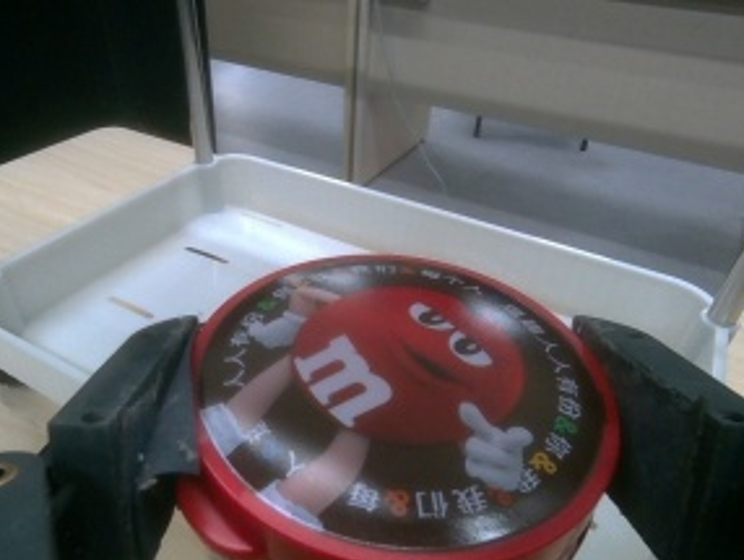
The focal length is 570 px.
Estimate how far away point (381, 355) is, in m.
0.09
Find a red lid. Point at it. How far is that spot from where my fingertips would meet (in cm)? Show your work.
Where the fingertips would meet: pixel (376, 346), depth: about 11.2 cm
Red lid: pixel (407, 407), depth: about 7.8 cm
Forward = object depth - fingertip depth = 7.8 - 11.2 = -3.4 cm
Right of the fingertips: about 0.2 cm
Down from the fingertips: about 0.6 cm
Straight-line distance = sqrt(forward^2 + right^2 + down^2) = sqrt((-3.4)^2 + 0.2^2 + 0.6^2) = 3.5 cm
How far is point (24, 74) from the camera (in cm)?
113.7
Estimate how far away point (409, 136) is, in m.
2.15
